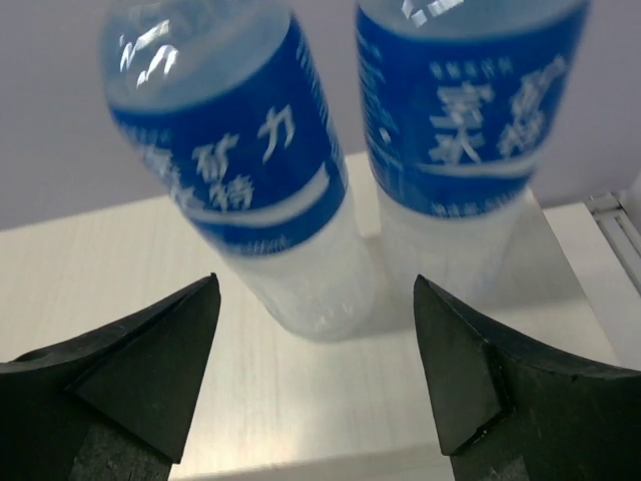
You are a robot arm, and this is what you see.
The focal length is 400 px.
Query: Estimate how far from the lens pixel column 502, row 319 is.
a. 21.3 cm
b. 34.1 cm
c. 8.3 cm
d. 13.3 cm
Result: a
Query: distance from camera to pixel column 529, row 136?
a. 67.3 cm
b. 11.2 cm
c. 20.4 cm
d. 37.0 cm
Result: b
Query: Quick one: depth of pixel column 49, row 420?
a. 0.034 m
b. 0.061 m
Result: b
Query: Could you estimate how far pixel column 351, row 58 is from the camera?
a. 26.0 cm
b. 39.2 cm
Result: b
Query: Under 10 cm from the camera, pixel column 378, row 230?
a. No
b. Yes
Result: a
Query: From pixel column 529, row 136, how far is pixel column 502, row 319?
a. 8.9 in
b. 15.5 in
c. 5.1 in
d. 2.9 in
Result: c
